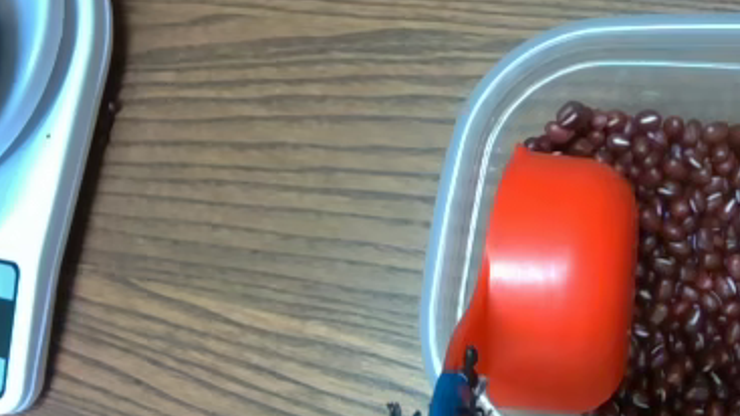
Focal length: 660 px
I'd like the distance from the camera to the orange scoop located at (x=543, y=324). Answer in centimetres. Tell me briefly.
13.9 cm from the camera.

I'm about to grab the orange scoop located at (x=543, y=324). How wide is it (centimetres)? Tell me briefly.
Approximately 3.5 cm.

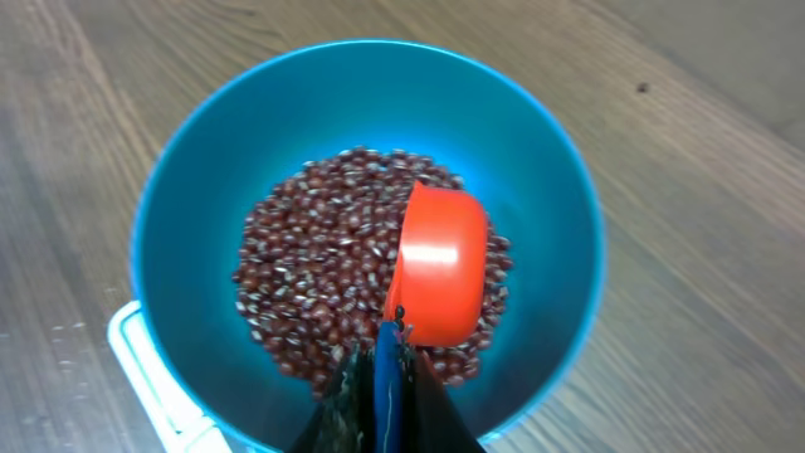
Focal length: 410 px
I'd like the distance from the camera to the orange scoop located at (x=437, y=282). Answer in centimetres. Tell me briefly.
13.8 cm from the camera.

